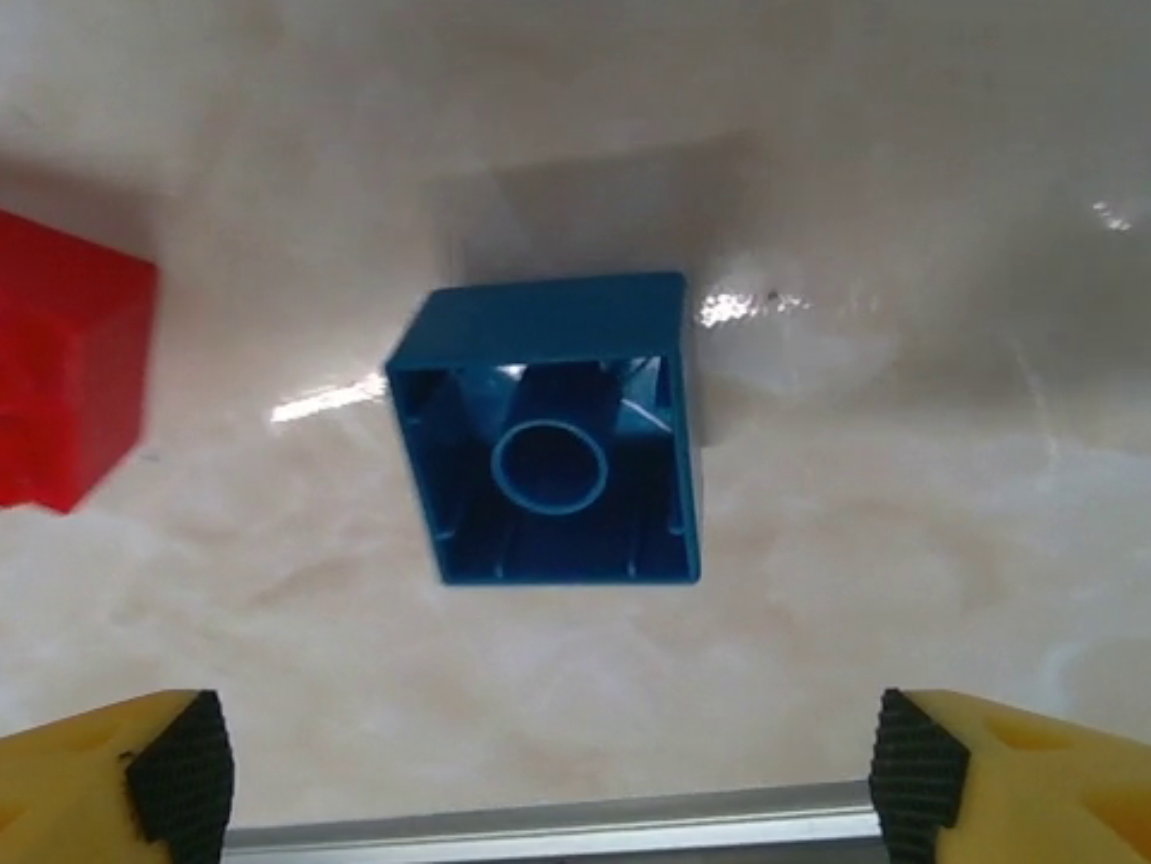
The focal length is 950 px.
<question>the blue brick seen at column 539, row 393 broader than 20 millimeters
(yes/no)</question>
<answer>yes</answer>
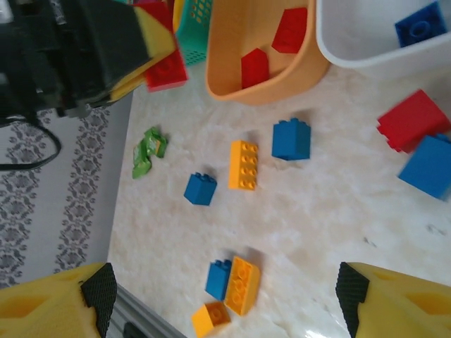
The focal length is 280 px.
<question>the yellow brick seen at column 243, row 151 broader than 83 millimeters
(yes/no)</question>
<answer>no</answer>
